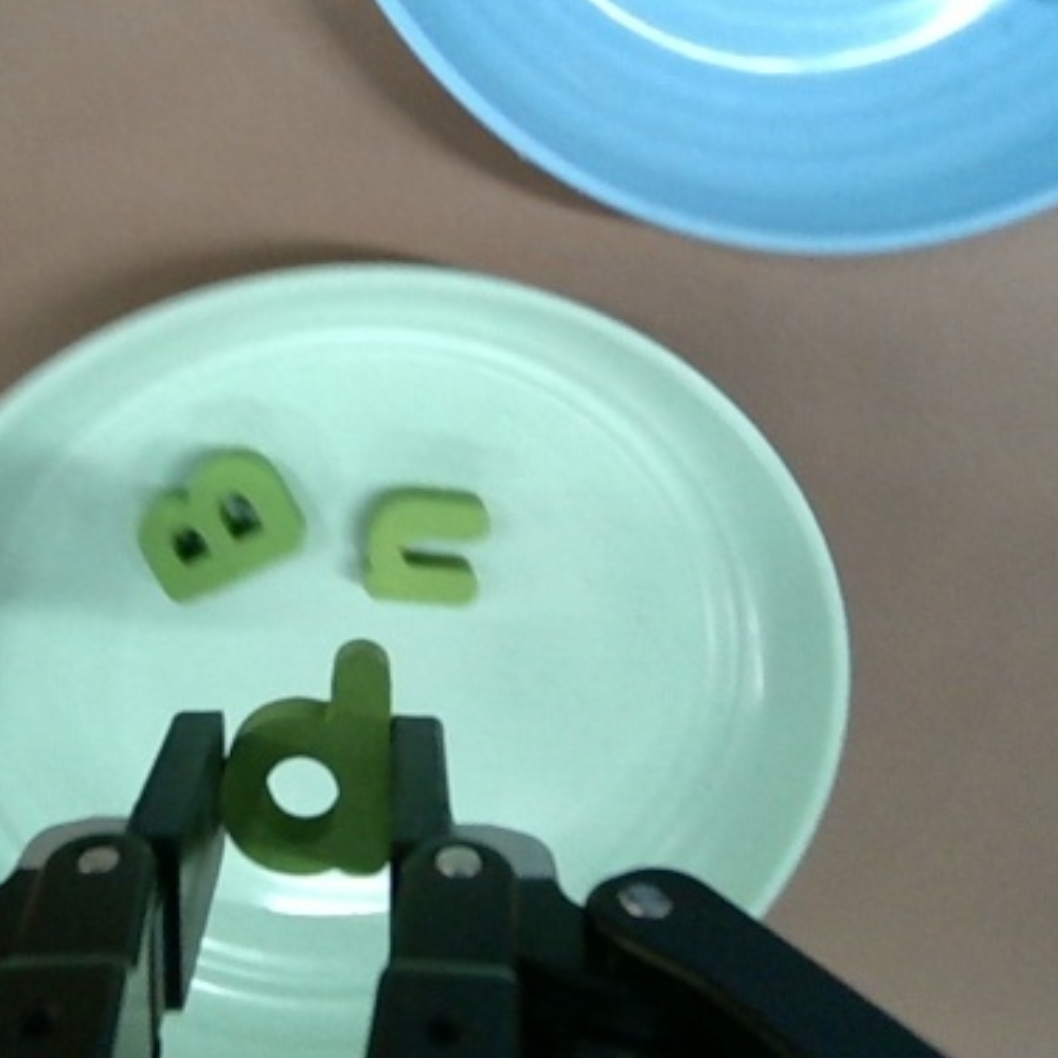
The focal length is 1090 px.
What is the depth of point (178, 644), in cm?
22.7
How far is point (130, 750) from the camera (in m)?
0.23
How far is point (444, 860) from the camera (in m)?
0.12
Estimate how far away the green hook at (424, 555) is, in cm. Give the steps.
Actual size ~ 2.4 cm
Edge pixels: (420, 601), (430, 489)
Apparent size = sqrt((430 - 420)**2 + (601 - 489)**2) = 112 px
Depth = focal length * actual size / apparent size = 1090 * 2.4 / 112 = 23.4 cm
